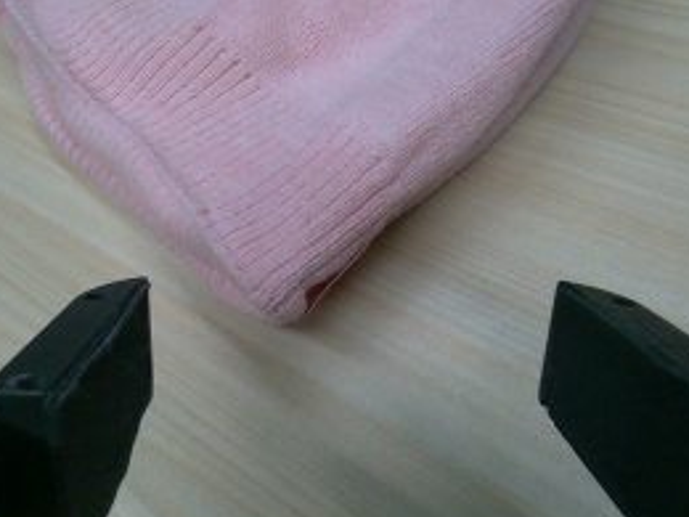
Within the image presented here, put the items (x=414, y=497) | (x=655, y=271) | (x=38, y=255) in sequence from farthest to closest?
(x=38, y=255), (x=655, y=271), (x=414, y=497)

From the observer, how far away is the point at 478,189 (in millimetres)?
164

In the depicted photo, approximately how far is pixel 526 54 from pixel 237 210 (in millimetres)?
82

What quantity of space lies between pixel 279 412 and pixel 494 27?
0.11 metres

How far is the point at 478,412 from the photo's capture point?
0.433ft

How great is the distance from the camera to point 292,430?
0.438 ft

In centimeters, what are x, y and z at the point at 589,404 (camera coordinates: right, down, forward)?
(3.6, 2.2, 8.9)

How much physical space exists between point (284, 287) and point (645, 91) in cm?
12.5

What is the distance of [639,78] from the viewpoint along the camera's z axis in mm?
180

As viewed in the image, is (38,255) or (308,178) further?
(38,255)

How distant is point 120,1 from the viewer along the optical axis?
18.7cm

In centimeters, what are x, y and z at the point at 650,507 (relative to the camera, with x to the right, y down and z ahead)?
(3.9, 3.2, 7.6)

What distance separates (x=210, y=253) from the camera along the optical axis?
13.5cm

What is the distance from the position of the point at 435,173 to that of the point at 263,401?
0.07m

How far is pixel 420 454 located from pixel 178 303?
74 mm

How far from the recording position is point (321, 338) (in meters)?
0.14

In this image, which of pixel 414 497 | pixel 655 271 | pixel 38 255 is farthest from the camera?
pixel 38 255

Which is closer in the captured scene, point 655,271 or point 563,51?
point 655,271

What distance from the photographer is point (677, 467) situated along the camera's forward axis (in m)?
0.07

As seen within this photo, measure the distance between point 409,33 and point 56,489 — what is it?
0.14 meters

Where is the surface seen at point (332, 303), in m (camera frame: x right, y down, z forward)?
(-0.003, 0.012, 0.150)

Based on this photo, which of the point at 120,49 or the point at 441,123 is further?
the point at 120,49

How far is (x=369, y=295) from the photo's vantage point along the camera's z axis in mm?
150
